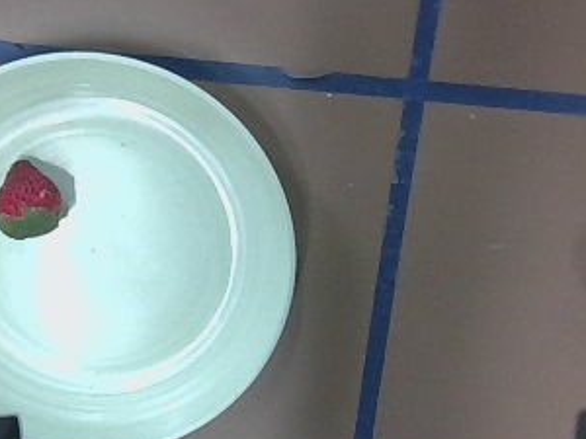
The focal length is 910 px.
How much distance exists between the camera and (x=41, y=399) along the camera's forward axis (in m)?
0.451

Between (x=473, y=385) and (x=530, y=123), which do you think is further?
(x=473, y=385)

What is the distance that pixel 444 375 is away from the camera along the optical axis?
0.475 m

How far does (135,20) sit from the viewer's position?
0.421 meters

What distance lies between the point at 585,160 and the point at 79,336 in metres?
0.262

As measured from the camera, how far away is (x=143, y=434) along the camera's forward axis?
44.9cm

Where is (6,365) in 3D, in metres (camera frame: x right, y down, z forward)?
(-0.143, 0.073, 0.449)

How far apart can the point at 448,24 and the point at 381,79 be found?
3.9 centimetres

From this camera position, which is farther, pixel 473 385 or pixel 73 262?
pixel 473 385

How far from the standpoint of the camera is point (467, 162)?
44.7cm

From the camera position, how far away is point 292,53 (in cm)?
42.9

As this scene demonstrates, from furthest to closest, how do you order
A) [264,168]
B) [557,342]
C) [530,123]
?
[557,342], [530,123], [264,168]

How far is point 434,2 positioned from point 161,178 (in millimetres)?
152

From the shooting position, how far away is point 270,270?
43.6cm

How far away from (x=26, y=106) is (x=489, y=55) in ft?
0.712

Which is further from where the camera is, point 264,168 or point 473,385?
point 473,385

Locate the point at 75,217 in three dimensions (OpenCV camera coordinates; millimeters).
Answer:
(-106, -1, 438)

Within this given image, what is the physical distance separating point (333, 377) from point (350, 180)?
10.4 cm

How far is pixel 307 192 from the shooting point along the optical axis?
44.6 centimetres

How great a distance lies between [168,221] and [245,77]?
0.258 ft

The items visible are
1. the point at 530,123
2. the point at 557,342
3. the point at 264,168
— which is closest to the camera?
the point at 264,168

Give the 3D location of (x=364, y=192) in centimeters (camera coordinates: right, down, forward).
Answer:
(3.4, -1.3, 44.8)

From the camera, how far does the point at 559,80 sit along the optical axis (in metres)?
0.439
